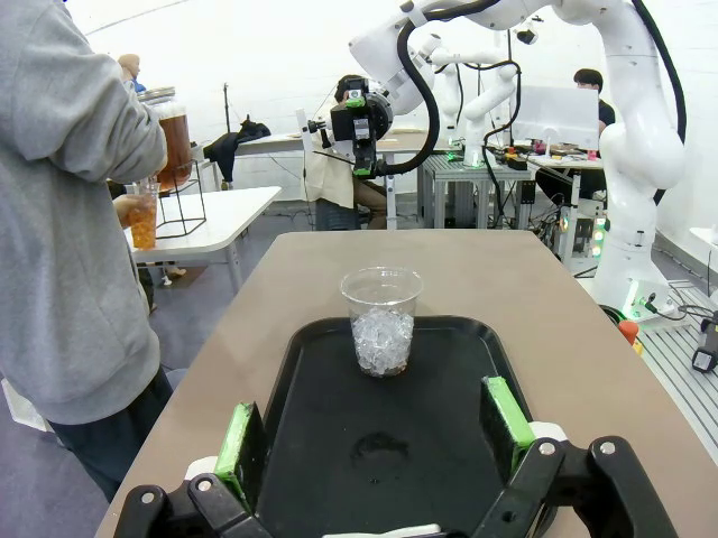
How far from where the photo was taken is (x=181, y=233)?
96.6 cm

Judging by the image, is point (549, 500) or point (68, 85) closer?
point (549, 500)

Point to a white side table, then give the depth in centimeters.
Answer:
(230, 214), 107.0 centimeters

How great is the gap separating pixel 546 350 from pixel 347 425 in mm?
279

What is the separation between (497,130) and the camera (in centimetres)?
234.4

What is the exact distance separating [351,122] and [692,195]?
317.0 centimetres

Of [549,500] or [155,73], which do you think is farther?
[155,73]

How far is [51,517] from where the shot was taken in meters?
0.958

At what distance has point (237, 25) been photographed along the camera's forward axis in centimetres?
328.9

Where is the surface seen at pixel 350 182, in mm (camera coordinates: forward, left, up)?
(2296, 58, 540)

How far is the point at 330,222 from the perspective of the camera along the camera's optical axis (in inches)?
94.90

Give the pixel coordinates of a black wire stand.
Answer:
[203,214]

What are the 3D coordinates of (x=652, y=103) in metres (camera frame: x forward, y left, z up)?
(0.546, -0.522, 0.308)

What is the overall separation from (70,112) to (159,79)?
4.125m

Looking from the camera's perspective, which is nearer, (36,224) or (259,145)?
(36,224)

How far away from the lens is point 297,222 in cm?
365.9

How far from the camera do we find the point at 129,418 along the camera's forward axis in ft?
1.741

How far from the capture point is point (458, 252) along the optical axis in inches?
30.77

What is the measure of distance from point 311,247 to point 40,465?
1.518m
